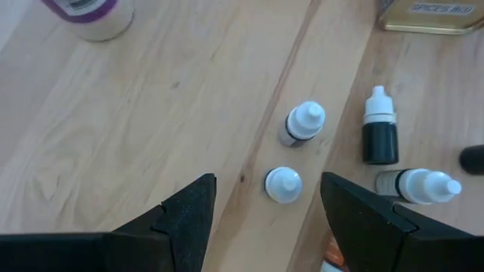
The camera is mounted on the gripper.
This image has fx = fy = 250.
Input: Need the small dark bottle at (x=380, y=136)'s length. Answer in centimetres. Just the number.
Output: 4.9
